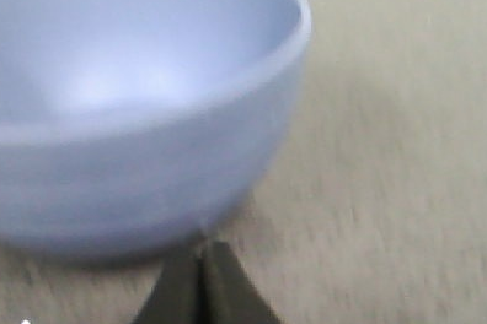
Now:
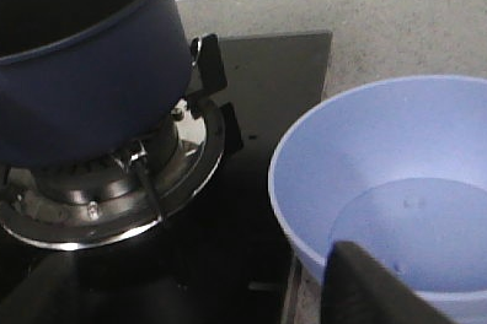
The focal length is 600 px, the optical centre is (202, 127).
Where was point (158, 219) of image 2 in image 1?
out of view
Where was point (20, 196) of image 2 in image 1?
out of view
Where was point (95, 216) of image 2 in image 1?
out of view
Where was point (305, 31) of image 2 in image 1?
hidden
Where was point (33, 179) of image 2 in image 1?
out of view
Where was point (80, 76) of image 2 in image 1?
out of view
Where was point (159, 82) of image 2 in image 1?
out of view
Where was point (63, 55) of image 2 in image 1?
out of view
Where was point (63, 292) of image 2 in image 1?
on the gripper
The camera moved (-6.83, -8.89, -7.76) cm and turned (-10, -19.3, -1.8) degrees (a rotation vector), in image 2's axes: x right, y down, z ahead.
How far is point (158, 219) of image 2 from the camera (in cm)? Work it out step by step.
Same point in image 1: out of view, so can't triangulate
Estimated depth ≈ 38.3 cm
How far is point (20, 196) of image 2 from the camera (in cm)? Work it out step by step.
Same point in image 1: out of view, so can't triangulate
Estimated depth ≈ 42.9 cm
